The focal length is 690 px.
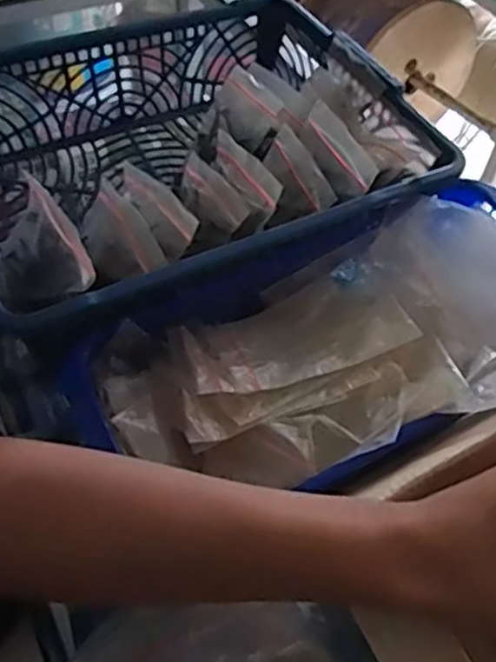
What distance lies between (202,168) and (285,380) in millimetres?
133

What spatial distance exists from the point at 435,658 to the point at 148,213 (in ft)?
0.828

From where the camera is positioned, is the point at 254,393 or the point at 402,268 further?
the point at 402,268

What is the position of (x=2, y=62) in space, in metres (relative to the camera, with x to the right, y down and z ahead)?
(-0.164, -0.181, 0.444)

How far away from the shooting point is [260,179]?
1.268ft

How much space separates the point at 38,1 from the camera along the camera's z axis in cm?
65.2

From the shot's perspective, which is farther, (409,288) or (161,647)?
(409,288)

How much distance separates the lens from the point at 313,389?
1.125 feet

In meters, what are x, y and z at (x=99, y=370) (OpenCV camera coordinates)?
(-0.073, 0.017, 0.346)

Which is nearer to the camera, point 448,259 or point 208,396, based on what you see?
point 208,396

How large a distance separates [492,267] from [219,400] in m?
0.175

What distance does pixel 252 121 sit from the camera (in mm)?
440

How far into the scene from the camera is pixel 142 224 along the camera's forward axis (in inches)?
14.82

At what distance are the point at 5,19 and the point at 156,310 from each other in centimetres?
45.6

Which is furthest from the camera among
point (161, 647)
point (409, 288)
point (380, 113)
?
point (380, 113)

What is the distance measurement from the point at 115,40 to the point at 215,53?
84 millimetres

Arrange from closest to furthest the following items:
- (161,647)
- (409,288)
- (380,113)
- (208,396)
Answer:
(161,647) → (208,396) → (409,288) → (380,113)

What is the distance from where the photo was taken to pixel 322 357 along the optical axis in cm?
35.6

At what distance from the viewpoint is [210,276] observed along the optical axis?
35.8 centimetres

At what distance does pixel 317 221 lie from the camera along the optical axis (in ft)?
1.205

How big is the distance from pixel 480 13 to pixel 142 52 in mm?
1898

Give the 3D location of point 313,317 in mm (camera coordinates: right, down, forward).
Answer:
(37, -10, 380)

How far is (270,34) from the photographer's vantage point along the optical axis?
0.527 m
